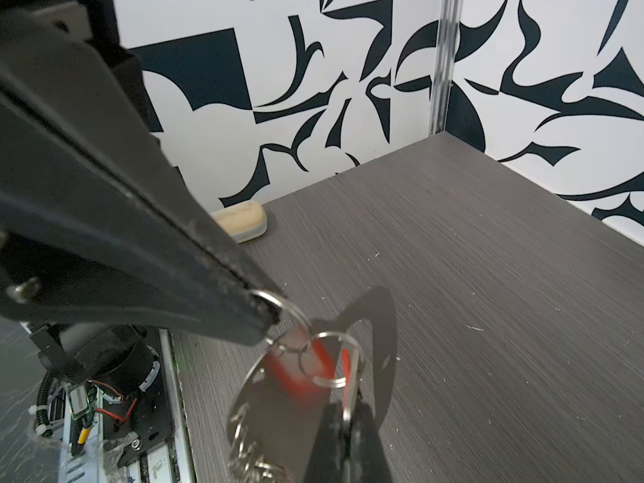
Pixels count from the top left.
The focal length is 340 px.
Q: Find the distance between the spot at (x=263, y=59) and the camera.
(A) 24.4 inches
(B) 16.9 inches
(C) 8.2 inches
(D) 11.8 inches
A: A
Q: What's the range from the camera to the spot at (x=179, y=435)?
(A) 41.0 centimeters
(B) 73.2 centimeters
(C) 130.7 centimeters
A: A
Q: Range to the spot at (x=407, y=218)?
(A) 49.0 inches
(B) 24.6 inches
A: B
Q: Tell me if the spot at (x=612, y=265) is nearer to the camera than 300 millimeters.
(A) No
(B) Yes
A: A
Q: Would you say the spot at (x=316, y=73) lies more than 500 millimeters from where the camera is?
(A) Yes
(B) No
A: A
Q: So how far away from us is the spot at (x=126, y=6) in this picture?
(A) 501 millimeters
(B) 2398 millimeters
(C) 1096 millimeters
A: A
